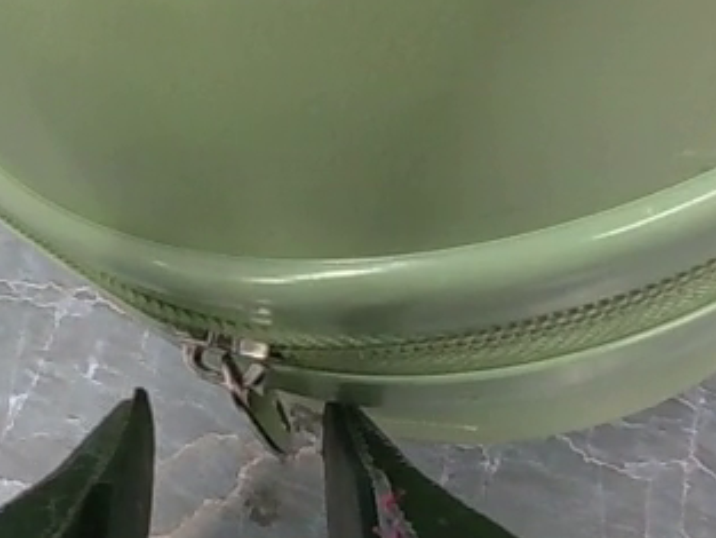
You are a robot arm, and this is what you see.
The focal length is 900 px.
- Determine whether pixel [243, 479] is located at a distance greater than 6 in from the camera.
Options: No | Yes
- Yes
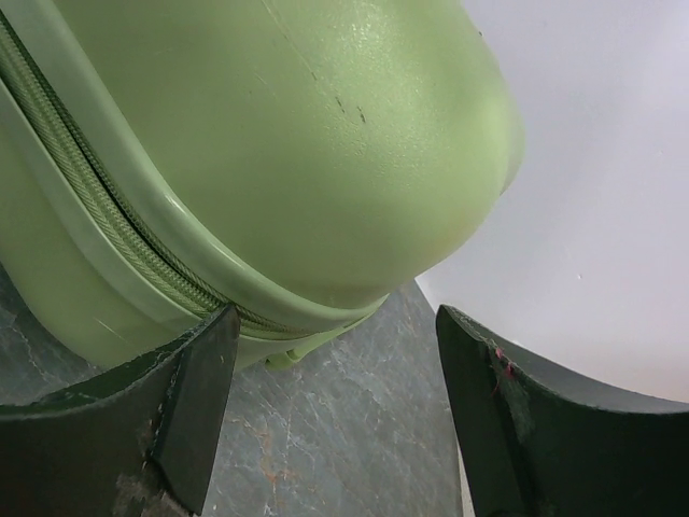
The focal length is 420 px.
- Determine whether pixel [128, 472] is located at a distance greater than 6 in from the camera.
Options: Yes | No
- No
